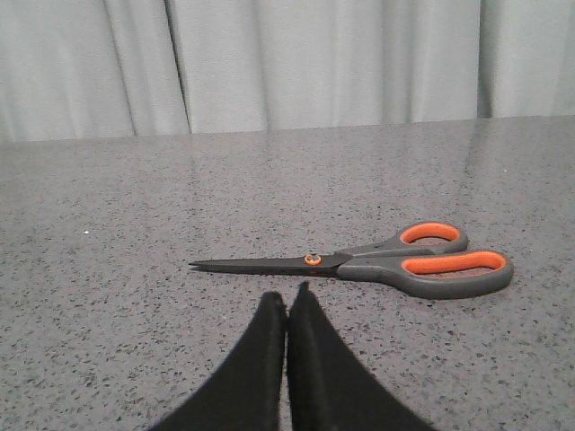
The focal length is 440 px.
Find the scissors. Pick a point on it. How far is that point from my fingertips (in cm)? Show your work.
Where the fingertips would meet: at (286, 323), depth ≈ 11.6 cm
Scissors: at (424, 260), depth ≈ 28.1 cm
Ahead = object depth - fingertip depth = 28.1 - 11.6 = 16.5 cm
Right of the fingertips ≈ 8.6 cm
Down from the fingertips ≈ 0.7 cm
Straight-line distance = sqrt(ahead^2 + right^2 + down^2) = sqrt(16.5^2 + 8.6^2 + 0.7^2) = 18.6 cm
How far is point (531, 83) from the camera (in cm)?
59.9
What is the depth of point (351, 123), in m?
0.604
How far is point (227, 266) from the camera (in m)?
0.288
